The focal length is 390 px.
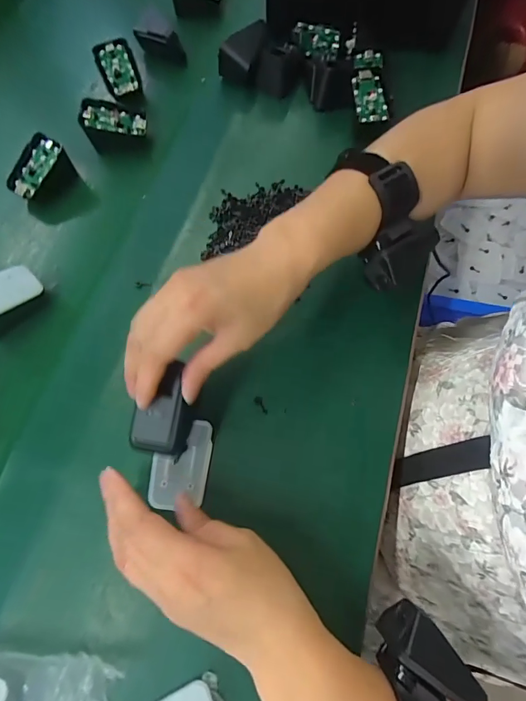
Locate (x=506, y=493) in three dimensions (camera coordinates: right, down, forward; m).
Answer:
(0.140, 0.082, 0.224)

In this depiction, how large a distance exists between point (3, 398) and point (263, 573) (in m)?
0.27

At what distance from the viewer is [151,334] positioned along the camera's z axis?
9.34 inches

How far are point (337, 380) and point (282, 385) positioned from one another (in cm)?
4.8

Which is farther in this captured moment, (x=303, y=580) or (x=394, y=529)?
(x=394, y=529)

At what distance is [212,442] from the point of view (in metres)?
0.32

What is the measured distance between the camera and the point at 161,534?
220 millimetres

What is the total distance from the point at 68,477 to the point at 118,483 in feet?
0.31

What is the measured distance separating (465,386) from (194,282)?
9.53 inches

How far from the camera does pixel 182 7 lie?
0.51 meters

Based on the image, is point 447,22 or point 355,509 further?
point 447,22

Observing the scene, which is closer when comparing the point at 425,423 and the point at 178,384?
the point at 178,384

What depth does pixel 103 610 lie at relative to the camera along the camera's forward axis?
0.28 m

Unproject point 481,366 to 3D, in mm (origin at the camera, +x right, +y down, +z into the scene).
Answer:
(187, 14, 331)

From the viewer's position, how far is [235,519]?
0.30m

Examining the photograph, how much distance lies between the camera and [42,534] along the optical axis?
0.973 ft

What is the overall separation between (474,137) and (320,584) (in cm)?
34.1

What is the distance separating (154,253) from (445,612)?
42.9cm

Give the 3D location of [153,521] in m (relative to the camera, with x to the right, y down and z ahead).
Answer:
(-0.064, 0.099, 0.226)

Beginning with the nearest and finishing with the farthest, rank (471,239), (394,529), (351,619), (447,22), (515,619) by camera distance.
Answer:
(351,619) < (515,619) < (394,529) < (447,22) < (471,239)

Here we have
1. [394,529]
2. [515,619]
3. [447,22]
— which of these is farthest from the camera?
[447,22]

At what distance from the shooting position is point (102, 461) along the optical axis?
316 mm

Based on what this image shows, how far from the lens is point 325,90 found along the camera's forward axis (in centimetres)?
43.7
